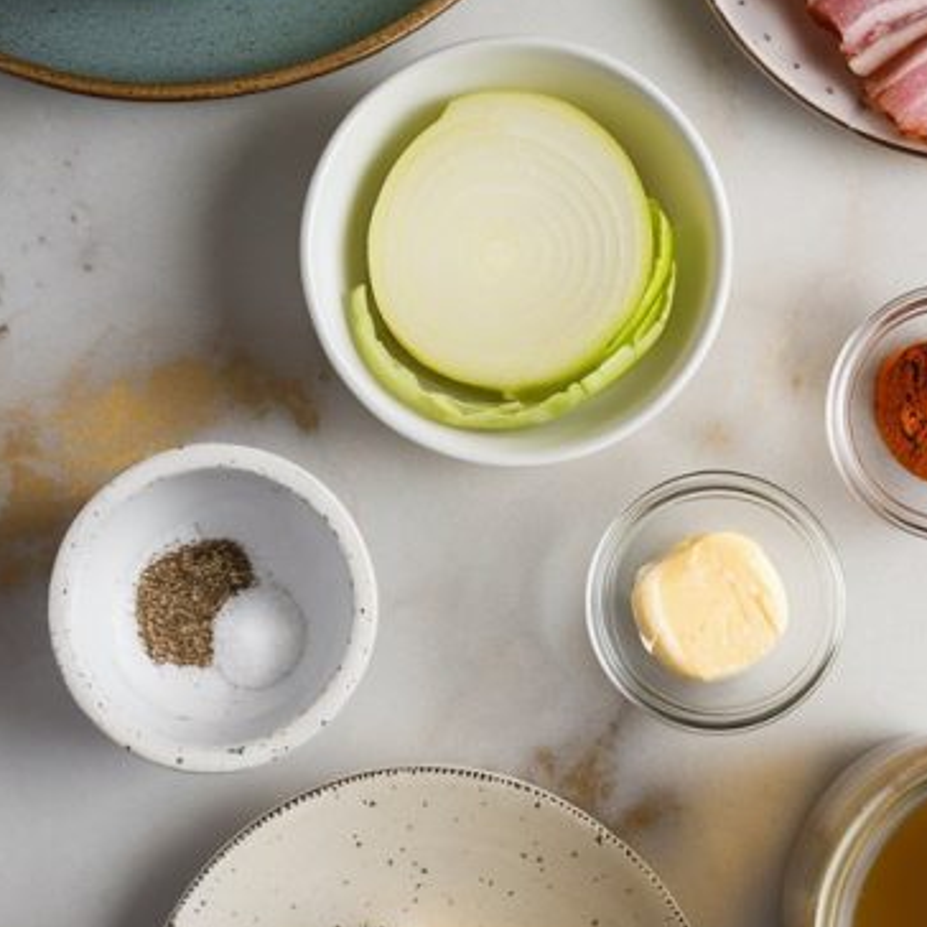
Operator: Jaw opening for the small white bowl at (655, 164)?
A: 1.2 inches
B: 4.3 inches
C: 2.3 inches
Robot: B
Operator: What distance is the small white bowl at (655, 164) from the camera at?
A: 28.8 inches
B: 90.6 inches
C: 160.5 inches
D: 51.1 inches
Robot: A
